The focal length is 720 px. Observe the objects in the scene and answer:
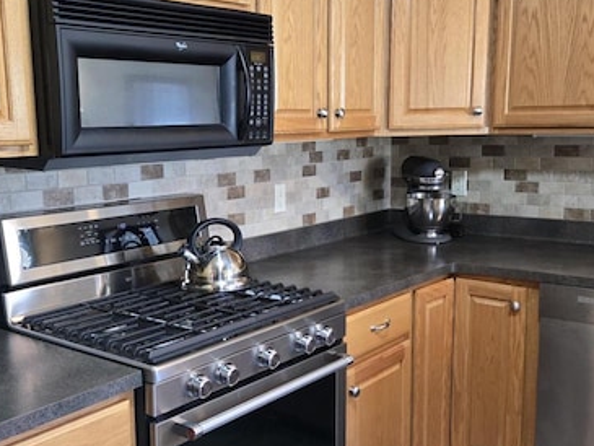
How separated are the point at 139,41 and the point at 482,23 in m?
1.43

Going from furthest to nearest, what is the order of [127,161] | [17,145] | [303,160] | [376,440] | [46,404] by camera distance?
[303,160] > [376,440] > [127,161] > [17,145] > [46,404]

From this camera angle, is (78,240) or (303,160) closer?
(78,240)

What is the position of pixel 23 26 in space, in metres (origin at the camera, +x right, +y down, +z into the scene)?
(-0.58, -0.41, 1.50)

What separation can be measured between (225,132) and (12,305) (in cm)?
70

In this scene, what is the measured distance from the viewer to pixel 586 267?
2414mm

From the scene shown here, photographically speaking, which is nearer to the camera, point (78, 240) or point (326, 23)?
point (78, 240)

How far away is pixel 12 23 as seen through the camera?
58.2 inches

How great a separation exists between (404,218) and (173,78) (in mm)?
1623

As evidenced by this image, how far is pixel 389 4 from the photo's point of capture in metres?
2.59

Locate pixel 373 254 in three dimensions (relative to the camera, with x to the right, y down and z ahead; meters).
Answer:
(0.28, 0.12, 2.66)

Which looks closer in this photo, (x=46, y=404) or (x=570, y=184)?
(x=46, y=404)

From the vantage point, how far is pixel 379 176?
3210 mm

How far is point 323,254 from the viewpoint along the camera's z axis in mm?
2678

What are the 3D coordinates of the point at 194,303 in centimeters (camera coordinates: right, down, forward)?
(-27, 21, 187)

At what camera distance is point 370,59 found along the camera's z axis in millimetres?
2551

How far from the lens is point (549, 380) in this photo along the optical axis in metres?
2.40

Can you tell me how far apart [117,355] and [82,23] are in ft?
2.35

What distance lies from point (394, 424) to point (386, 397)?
0.12 metres

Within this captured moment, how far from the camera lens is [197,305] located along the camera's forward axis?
1.86 metres

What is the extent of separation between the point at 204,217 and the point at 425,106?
931 millimetres

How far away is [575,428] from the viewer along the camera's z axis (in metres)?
2.38

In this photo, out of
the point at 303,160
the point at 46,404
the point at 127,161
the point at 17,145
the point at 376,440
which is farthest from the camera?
the point at 303,160
